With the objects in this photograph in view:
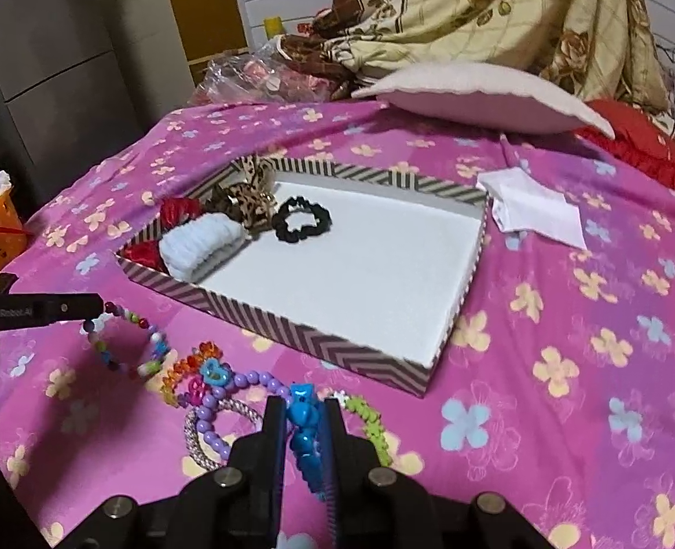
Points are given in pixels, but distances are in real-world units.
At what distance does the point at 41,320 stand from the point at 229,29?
57.63 inches

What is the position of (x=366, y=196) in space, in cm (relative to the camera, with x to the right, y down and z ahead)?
(3.5, -9.2, 41.2)

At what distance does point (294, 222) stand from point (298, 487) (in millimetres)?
276

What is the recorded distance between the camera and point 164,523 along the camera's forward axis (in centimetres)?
5.7

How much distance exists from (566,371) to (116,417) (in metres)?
0.351

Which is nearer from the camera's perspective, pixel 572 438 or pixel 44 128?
pixel 572 438

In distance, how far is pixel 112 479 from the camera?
7.14 inches

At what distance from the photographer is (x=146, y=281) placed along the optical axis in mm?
322

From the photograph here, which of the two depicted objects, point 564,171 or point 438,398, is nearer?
point 438,398

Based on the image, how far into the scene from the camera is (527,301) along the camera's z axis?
0.268 metres

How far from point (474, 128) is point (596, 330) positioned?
46.6cm

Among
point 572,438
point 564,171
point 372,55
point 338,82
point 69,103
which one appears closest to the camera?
point 572,438

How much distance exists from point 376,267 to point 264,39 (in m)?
1.263

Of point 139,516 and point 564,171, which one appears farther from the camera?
point 564,171

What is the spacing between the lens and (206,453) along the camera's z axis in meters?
0.200

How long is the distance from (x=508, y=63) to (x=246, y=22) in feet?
3.215

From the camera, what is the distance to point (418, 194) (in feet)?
1.252

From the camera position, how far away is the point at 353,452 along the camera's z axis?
0.089m

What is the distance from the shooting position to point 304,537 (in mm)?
158

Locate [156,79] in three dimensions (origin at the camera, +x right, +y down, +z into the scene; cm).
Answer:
(-88.2, -103.8, 144.9)

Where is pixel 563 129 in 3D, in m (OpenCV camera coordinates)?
(0.386, -0.254, 0.475)

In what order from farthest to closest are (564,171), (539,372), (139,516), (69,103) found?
(69,103)
(564,171)
(539,372)
(139,516)

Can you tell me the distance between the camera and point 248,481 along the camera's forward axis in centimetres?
7.2
